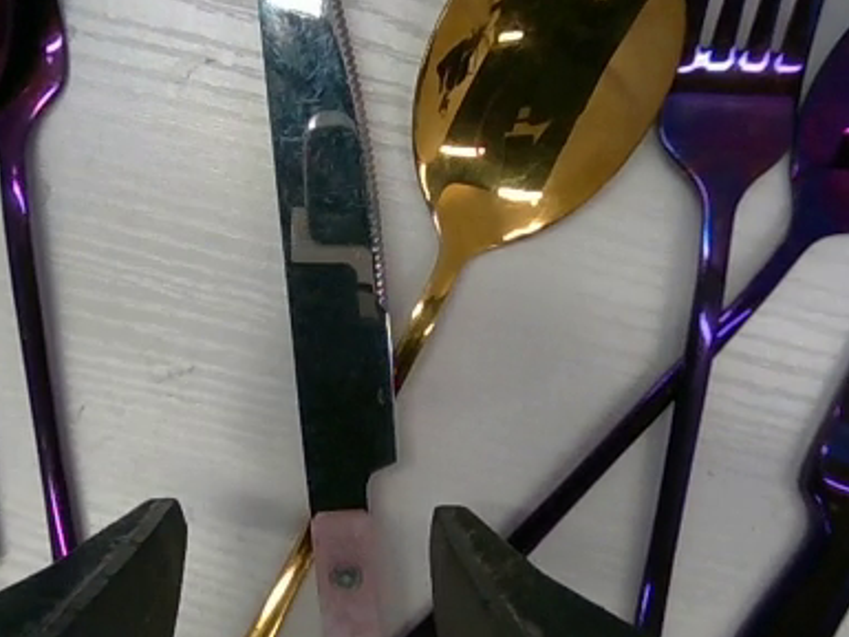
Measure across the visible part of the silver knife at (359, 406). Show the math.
Real span ≈ 1.7 cm
Endpoints: (301, 412), (393, 403)
Apparent span = √((393 − 301)² + (412 − 403)²) = 92 px
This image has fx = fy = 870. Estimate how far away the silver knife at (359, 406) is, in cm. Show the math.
Distance = focal length × real span ÷ apparent span = 870 × 1.7 ÷ 92 = 16.1 cm
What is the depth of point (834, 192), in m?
0.145
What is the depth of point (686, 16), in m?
0.142
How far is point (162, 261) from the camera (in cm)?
16.3
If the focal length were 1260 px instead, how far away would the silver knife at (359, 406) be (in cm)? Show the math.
Distance = focal length × real span ÷ apparent span = 1260 × 1.7 ÷ 92 = 23.3 cm
